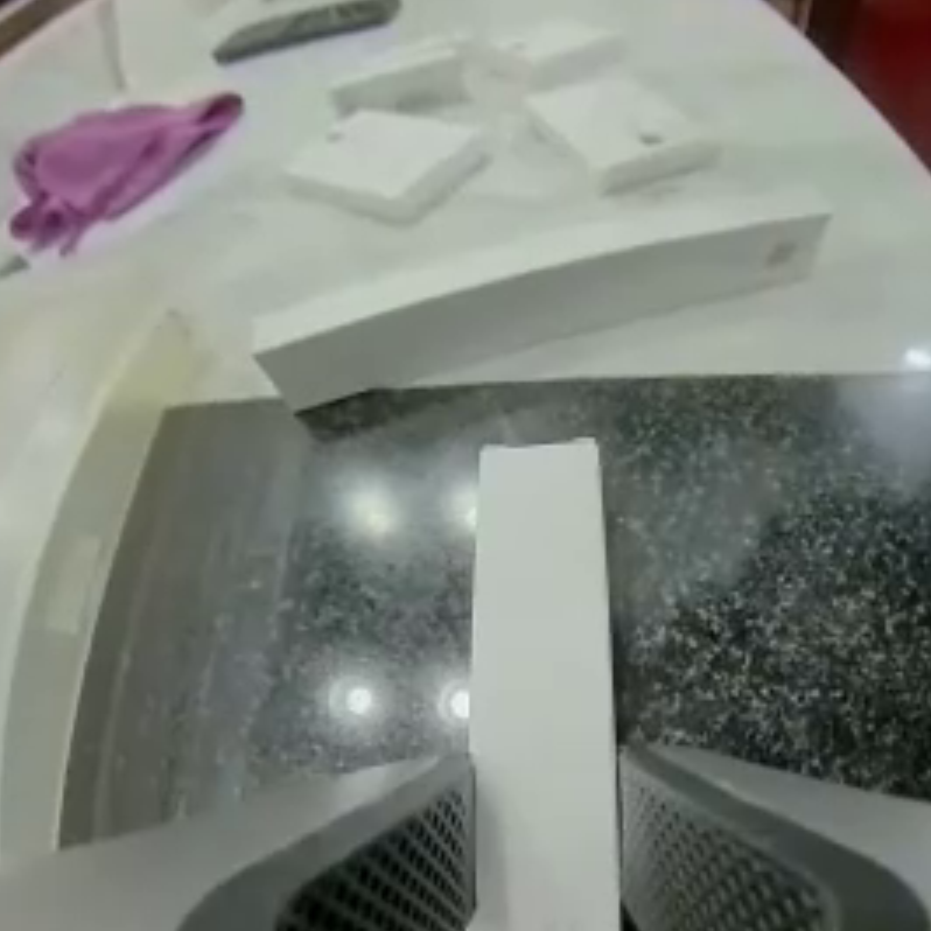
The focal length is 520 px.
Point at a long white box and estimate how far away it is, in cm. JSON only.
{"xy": [537, 306], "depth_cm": 15.5}
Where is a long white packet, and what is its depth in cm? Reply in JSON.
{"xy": [544, 757], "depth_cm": 11.3}
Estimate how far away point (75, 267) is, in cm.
22.2
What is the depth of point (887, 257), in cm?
17.6
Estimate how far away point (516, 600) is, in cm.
12.7
